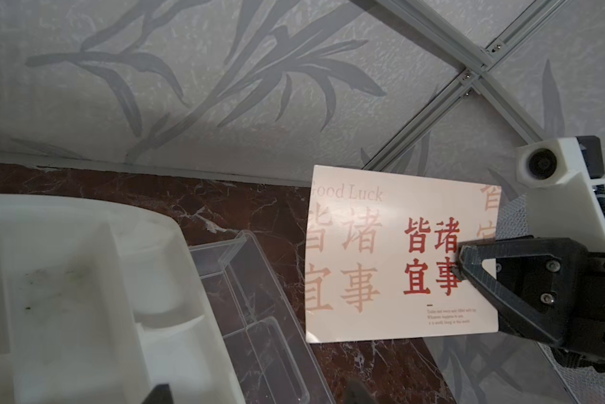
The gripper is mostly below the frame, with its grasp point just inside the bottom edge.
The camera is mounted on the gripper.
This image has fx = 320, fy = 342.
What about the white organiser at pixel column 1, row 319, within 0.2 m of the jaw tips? yes
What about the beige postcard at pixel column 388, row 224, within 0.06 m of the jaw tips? no
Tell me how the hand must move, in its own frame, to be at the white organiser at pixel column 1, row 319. left 0.137 m, down 0.034 m, forward 0.067 m
